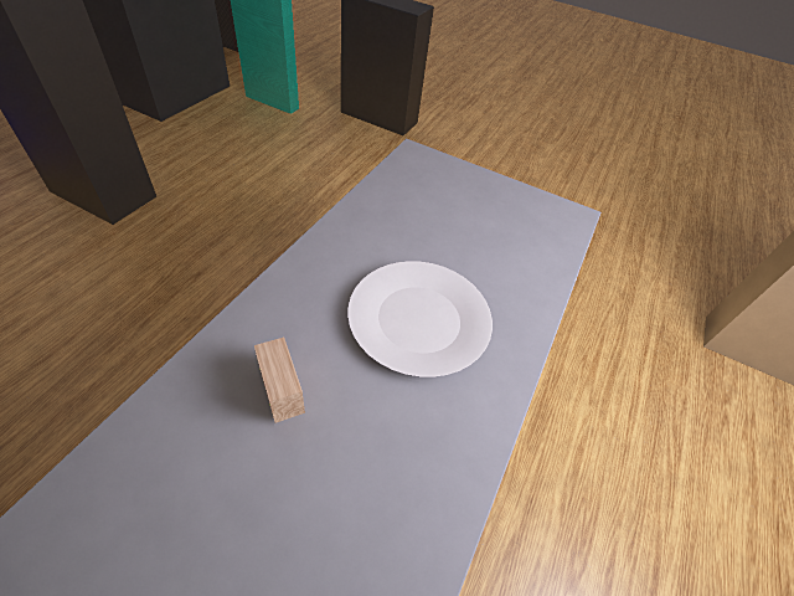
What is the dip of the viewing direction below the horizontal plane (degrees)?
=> 50
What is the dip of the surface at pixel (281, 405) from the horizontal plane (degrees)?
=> 89
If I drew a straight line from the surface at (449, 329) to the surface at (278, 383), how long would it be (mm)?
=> 317
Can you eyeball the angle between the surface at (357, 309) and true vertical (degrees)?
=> 74
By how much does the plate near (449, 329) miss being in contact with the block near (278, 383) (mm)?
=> 112
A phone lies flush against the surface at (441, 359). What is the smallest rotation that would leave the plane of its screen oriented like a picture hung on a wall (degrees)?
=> 73
